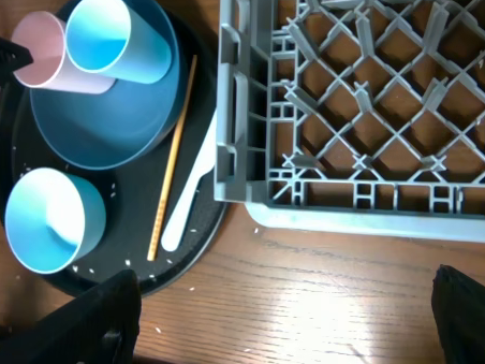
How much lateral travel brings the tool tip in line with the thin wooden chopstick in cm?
10.3 to the left
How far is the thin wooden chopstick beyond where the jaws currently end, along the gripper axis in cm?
32.3
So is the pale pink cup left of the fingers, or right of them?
left
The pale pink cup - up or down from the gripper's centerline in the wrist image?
up
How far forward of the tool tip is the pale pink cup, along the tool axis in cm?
27.5
